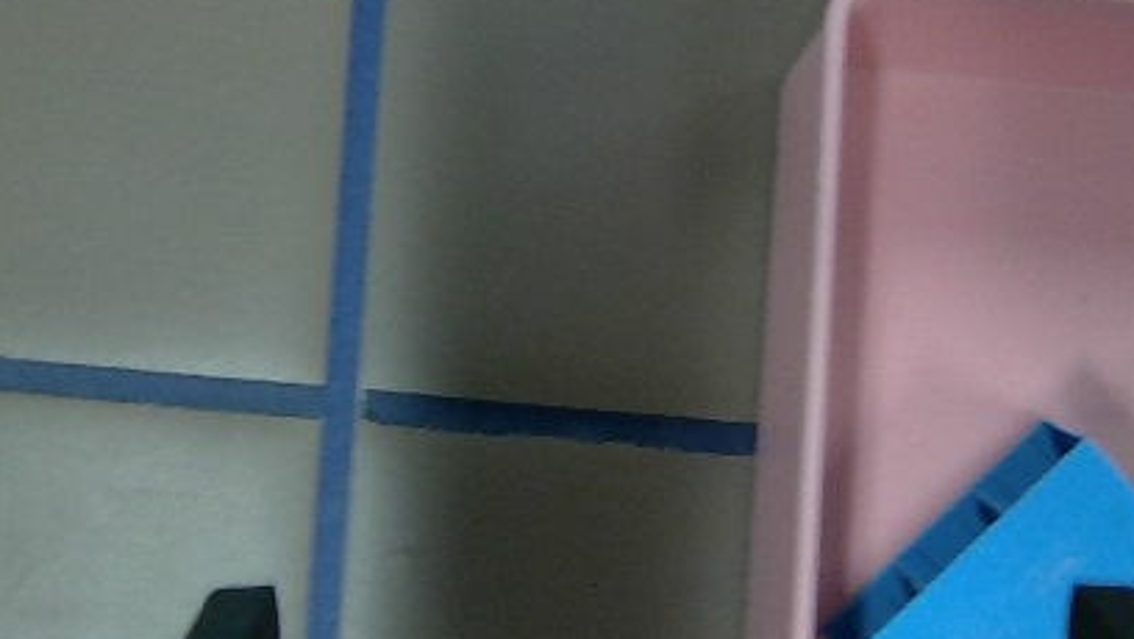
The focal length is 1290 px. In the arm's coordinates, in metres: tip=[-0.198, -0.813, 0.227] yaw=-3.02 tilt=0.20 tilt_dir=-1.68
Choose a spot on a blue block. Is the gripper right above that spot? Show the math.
Blue block: at (960, 623)
Where the gripper would land: (598, 399)
Error right in the picture ≈ 0.096 m
Error up in the picture ≈ -0.059 m
Picture right, in the arm's axes = (cos(yaw), sin(yaw)) = (cos(-3.02), sin(-3.02)) = (-0.993, -0.121)
Picture up, in the arm's axes = (-sin(yaw), cos(yaw)) = (0.121, -0.993)
Move = error right * picture right + error up * picture up = 0.096 * (-0.993, -0.121) + (-0.059) * (0.121, -0.993) = (-0.102, 0.047) m
New position = tip + move = (-0.198, -0.813) + (-0.102, 0.047) = (-0.300, -0.766) m
Length of the move = sqrt((-0.102)^2 + 0.047^2) = 0.112 m
Lined up (within 0.02 m)? 0.112 >= 0.02, so no
